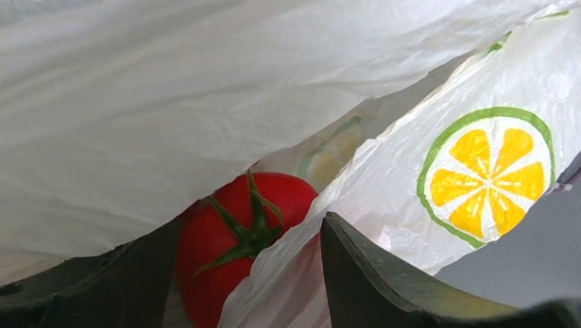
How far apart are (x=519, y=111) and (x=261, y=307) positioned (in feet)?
0.455

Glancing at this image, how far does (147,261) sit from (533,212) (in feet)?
1.481

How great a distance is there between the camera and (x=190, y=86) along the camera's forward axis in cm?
15.1

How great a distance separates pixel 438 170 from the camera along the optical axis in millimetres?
177

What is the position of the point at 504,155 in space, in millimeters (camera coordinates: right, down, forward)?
(93, -3, 182)

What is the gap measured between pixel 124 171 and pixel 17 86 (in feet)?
0.151

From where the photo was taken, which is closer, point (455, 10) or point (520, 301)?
point (455, 10)

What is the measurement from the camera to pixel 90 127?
0.141m

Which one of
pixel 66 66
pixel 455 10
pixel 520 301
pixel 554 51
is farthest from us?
pixel 520 301

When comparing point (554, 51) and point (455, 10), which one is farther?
point (554, 51)

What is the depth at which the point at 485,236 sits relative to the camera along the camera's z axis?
18.3cm

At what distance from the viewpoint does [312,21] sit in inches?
6.23

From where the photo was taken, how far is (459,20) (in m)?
0.164

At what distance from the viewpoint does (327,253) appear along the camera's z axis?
0.133 meters

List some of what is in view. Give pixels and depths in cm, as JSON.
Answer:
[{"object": "red fruit", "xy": [239, 244], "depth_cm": 16.7}]

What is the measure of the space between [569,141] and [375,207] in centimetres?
10.1

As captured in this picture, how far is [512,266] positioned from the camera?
0.437 metres
